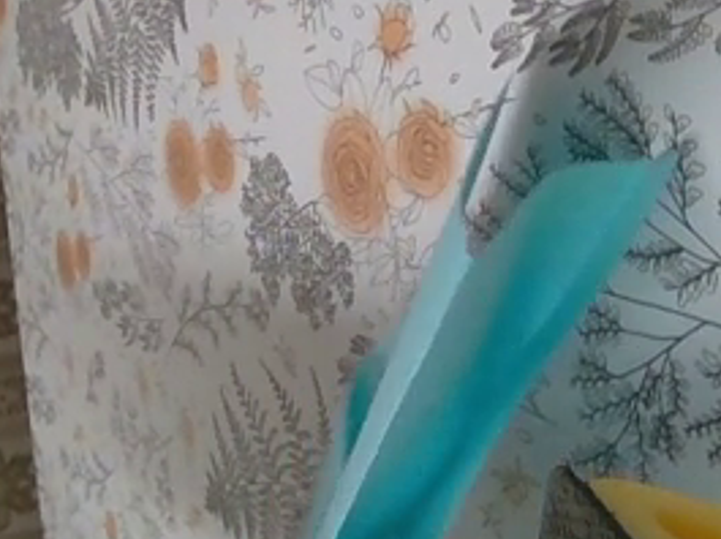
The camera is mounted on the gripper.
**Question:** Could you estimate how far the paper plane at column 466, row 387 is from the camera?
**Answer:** 10.2 in

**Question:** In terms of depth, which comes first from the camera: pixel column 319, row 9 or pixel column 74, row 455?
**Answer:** pixel column 319, row 9

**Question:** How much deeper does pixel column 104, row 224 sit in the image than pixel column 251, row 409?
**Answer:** 5.2 in

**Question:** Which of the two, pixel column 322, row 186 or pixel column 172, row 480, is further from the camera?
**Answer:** pixel column 172, row 480

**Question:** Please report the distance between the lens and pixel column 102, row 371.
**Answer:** 24.7 in

